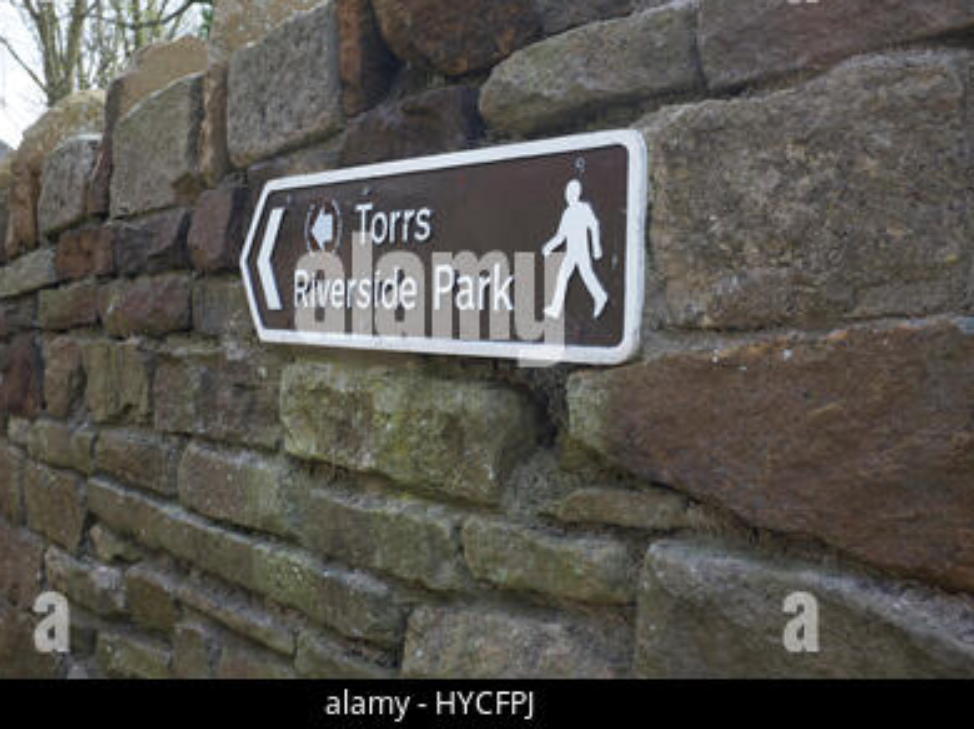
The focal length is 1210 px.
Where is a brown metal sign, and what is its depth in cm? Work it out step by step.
Position in the image: (460, 255)
Opposite edges: (241, 265), (640, 240)
Apparent span = √((640 − 241)² + (265 − 240)²) = 400 px
True span ≈ 49.9 cm
Depth = focal length × true span / apparent span = 1210 × 49.9 / 400 = 150.9 cm
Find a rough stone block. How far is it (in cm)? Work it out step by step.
Position in the image: (255, 565)
Opposite edges: (88, 495), (400, 625)
Apparent span = √((400 − 88)² + (625 − 495)²) = 338 px
True span ≈ 50.3 cm
Depth = focal length × true span / apparent span = 1210 × 50.3 / 338 = 180.1 cm
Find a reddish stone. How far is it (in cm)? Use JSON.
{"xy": [360, 33], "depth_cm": 169.3}
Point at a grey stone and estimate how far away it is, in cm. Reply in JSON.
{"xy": [817, 200], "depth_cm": 124.2}
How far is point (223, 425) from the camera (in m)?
1.947
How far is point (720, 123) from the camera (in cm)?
130.6
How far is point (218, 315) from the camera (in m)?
1.988
